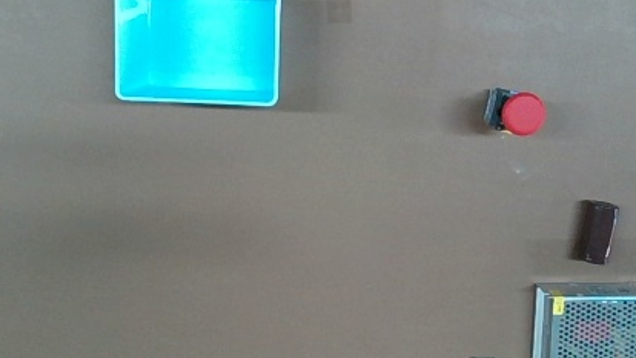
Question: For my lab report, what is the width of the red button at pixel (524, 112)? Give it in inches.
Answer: 1.5 in.

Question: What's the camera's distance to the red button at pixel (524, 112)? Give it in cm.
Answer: 52.5 cm.

